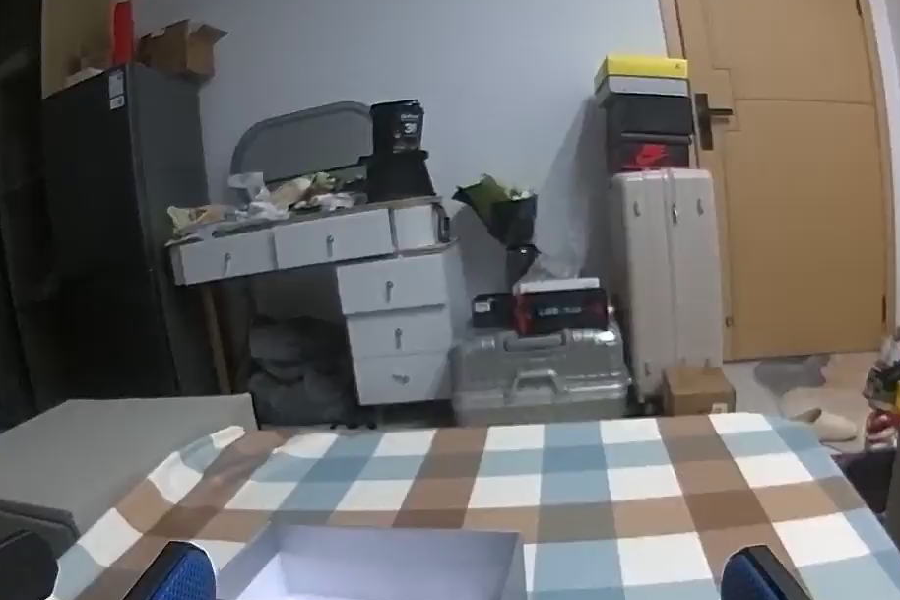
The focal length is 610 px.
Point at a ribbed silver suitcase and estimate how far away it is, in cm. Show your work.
Location: (562, 375)
Endpoints: (453, 382), (626, 369)
Size in the image = √((626 - 453)² + (382 - 369)²) = 173 px
True size ≈ 46.7 cm
Distance from the camera = focal length × true size / size in the image = 610 × 46.7 / 173 = 164.7 cm
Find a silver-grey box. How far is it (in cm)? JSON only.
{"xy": [387, 593], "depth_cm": 40.2}
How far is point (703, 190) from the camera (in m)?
1.606
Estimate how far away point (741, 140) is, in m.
2.012
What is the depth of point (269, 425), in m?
2.093
